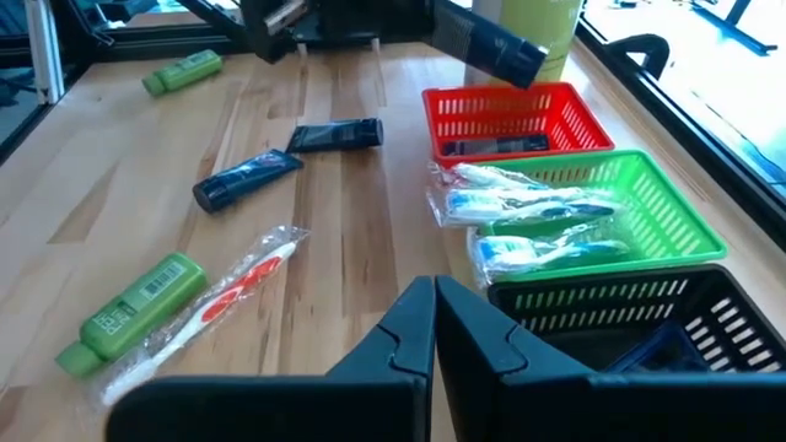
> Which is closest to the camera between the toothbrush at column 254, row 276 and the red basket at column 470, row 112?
toothbrush
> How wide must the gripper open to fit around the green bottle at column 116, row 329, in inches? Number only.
1.3
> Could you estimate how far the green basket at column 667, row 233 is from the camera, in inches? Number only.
11.6
